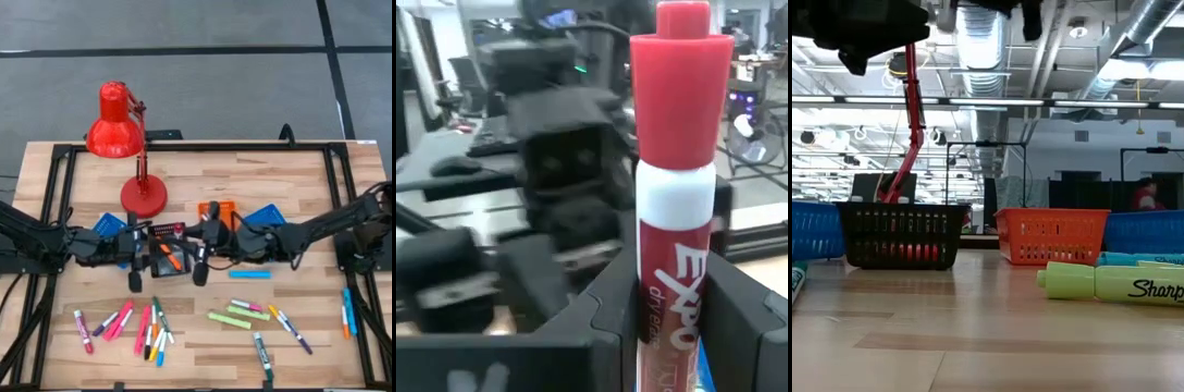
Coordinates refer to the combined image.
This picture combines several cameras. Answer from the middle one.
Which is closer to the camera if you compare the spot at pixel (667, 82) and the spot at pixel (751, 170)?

the spot at pixel (667, 82)

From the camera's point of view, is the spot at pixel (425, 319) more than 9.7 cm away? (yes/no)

yes

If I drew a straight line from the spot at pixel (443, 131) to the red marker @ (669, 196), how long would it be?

136.2 cm

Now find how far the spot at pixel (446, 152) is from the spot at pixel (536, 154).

90.2 cm

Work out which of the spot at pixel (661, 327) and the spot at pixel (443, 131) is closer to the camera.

the spot at pixel (661, 327)

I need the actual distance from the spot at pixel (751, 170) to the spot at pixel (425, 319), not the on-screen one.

343.1 cm

